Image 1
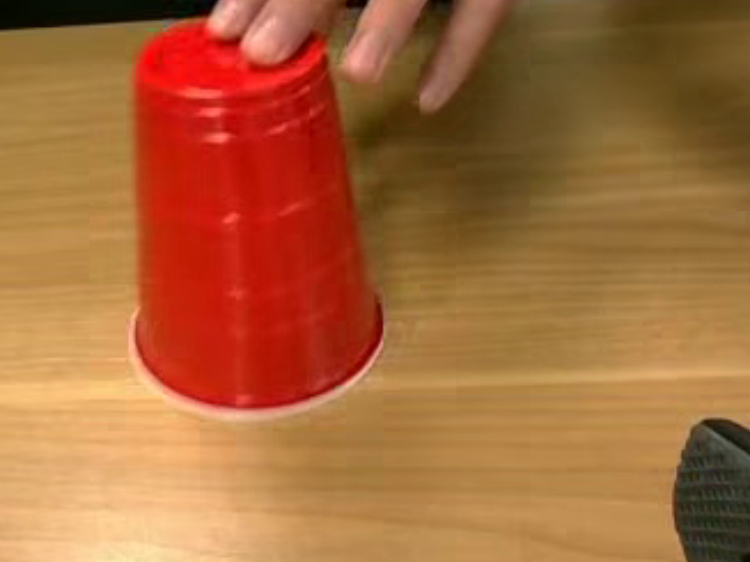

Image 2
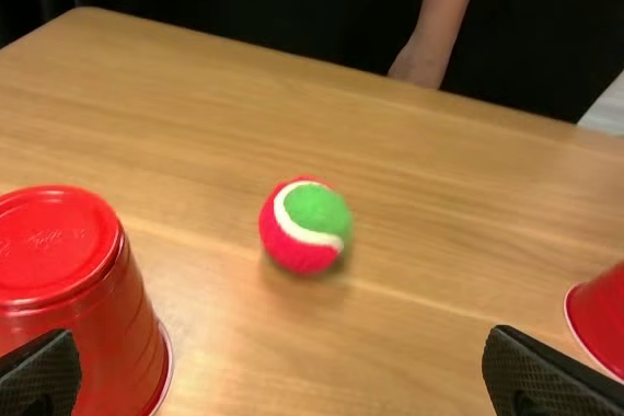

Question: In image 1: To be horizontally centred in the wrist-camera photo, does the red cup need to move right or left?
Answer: Right.

